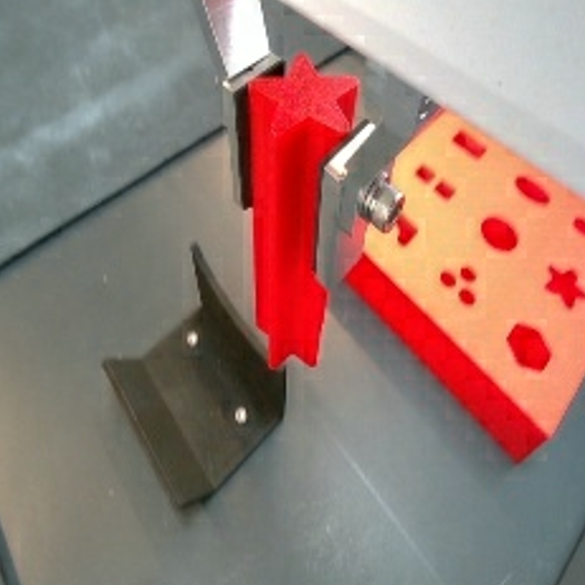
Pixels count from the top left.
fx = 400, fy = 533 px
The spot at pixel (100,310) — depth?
about 393 millimeters

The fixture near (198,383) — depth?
about 355 millimeters

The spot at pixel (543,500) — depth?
about 331 millimeters

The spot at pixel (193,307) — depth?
about 400 millimeters

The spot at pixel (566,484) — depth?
about 338 millimeters

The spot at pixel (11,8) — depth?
about 413 millimeters

